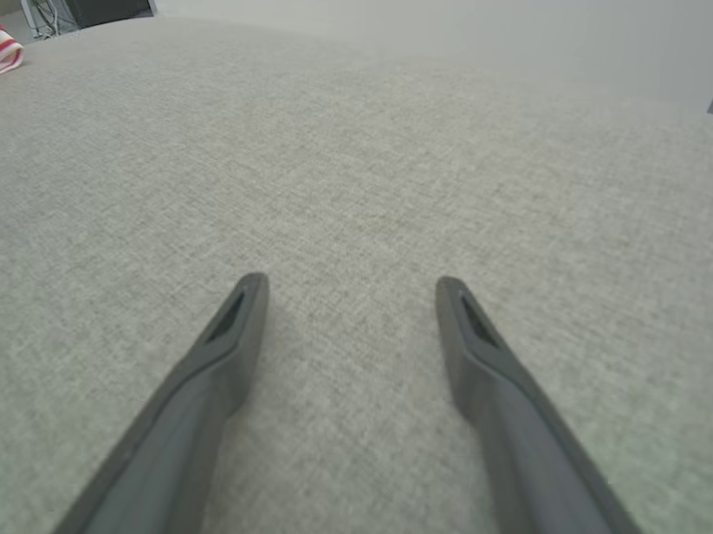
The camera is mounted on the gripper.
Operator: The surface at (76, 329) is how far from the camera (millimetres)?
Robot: 109 millimetres
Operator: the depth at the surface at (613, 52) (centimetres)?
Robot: 44.3 centimetres
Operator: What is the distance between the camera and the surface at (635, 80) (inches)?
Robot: 17.5 inches
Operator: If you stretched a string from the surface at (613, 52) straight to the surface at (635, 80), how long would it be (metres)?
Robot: 0.039 metres
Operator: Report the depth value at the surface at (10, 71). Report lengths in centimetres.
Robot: 29.0 centimetres
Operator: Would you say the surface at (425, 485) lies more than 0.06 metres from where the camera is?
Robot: yep
